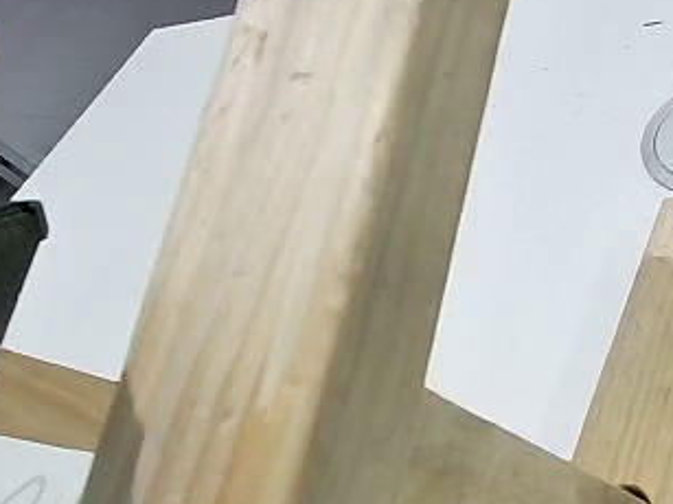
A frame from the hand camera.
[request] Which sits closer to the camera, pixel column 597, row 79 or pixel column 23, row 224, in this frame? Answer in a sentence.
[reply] Pixel column 23, row 224 is closer.
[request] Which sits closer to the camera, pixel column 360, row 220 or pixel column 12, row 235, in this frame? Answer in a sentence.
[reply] Pixel column 360, row 220 is closer.
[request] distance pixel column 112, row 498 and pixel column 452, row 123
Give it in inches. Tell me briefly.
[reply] Approximately 2.0 in.
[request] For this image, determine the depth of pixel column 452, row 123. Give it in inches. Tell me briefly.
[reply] 2.8 in, roughly.
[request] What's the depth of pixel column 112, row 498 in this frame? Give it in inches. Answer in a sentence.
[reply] It's about 2.7 in away.
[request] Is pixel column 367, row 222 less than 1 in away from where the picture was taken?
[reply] no
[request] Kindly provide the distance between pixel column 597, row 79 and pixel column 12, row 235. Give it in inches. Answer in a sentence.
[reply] I'd say 11.5 in.
